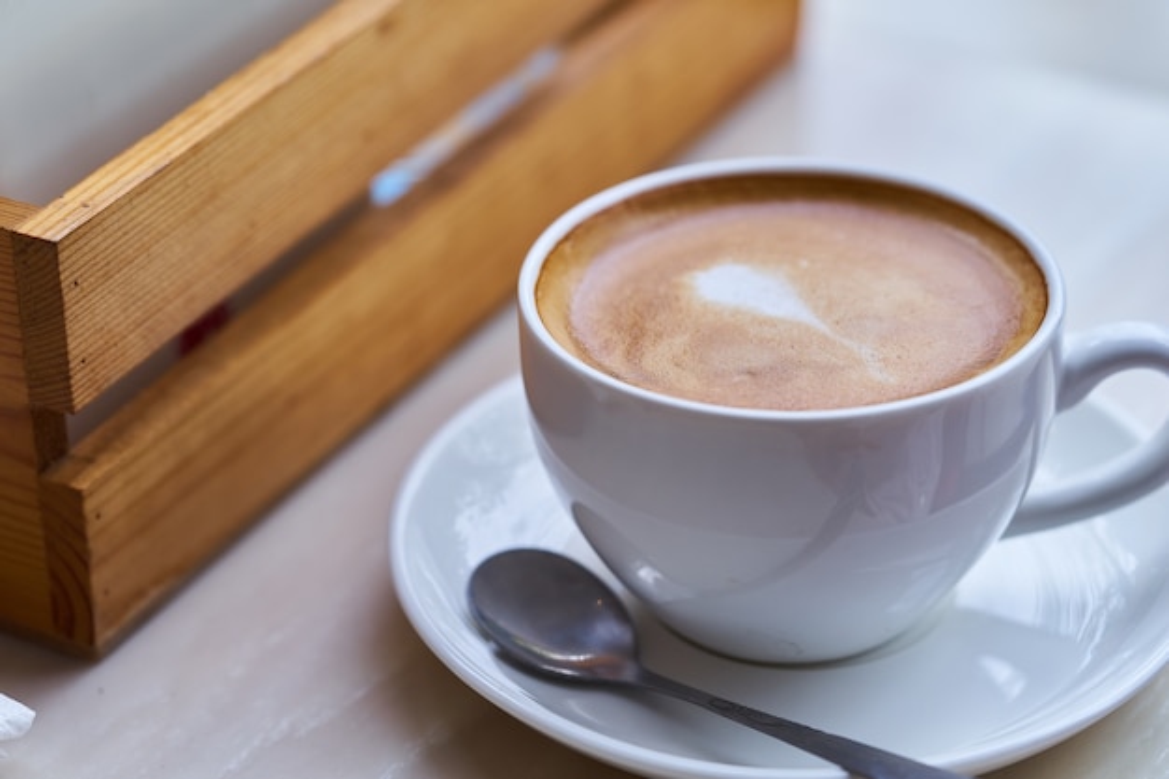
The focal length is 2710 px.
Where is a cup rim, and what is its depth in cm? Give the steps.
Location: (783, 169)
Opposite edges: (521, 266), (1063, 296)
Span in pixels = √((1063 - 521)² + (296 - 266)²) = 543 px
Real span ≈ 9.3 cm
Depth = focal length × real span / span in pixels = 2710 × 9.3 / 543 = 46.4 cm
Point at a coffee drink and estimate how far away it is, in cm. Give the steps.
Location: (790, 290)
Opposite edges: (536, 290), (1044, 294)
Span in pixels = √((1044 - 536)² + (294 - 290)²) = 508 px
Real span ≈ 8.5 cm
Depth = focal length × real span / span in pixels = 2710 × 8.5 / 508 = 45.3 cm
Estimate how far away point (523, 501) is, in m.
0.492
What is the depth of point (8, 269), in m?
0.438
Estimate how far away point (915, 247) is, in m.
0.467
